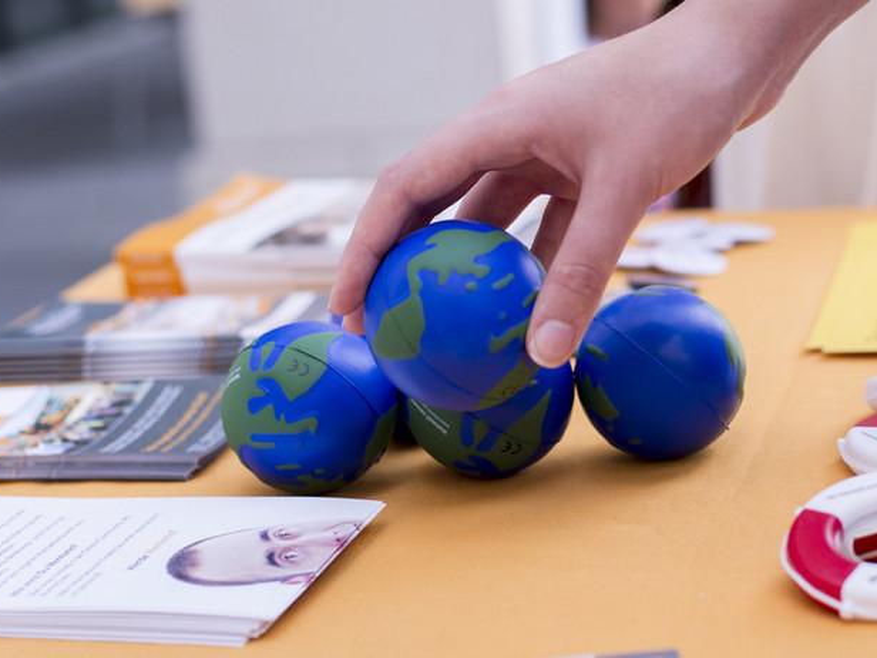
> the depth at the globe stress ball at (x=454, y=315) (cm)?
approx. 75.8 cm
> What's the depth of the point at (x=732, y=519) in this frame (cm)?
approx. 79.0 cm
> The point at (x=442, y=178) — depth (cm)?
approx. 79.3 cm
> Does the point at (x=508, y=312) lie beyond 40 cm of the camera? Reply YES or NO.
YES
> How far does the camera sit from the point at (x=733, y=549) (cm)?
approx. 76.5 cm
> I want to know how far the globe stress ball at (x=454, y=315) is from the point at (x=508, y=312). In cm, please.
approx. 1.9 cm
